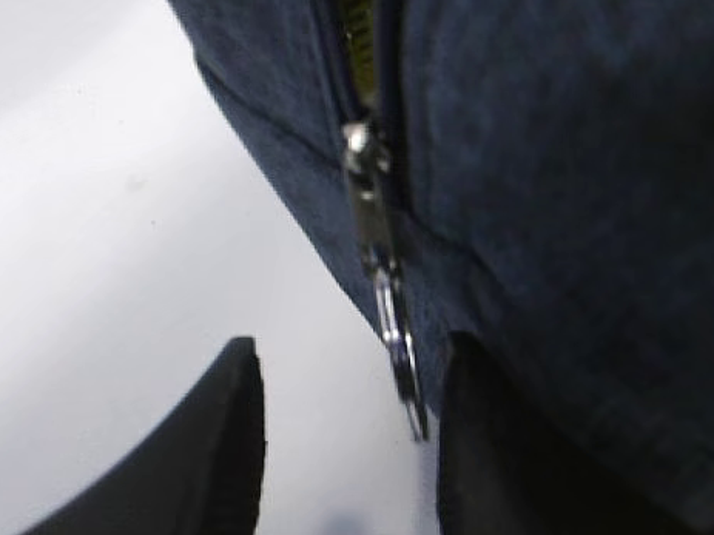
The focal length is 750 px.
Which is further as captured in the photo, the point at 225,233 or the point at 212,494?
the point at 225,233

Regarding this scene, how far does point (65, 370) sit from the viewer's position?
239 mm

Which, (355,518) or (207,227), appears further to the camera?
(207,227)

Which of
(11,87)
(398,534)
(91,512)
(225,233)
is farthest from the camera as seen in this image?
(11,87)

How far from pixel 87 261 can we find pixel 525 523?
231mm

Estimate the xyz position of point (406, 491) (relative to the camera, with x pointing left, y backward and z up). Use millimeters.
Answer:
(-12, -184, -53)

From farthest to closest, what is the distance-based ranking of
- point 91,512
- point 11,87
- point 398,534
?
point 11,87 > point 398,534 > point 91,512

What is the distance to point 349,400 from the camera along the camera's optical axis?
205 millimetres

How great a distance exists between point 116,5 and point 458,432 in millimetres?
393

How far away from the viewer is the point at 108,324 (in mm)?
248

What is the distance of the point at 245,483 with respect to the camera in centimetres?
10.7

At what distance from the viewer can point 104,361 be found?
9.35 inches

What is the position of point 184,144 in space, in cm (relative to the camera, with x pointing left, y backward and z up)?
(7.1, -30.9, 5.1)

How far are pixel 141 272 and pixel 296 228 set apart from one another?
0.184 ft

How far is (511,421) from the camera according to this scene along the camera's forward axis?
0.092 metres

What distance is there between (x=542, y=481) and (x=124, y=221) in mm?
233

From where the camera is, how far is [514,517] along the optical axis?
0.076 meters

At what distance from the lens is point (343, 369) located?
213 millimetres

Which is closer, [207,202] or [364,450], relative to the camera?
[364,450]

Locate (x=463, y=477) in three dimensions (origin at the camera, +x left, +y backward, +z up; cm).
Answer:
(-1.4, -10.3, -2.8)

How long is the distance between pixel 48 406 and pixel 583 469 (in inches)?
7.48

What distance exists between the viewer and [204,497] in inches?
3.29

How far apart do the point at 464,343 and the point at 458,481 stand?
0.020 metres
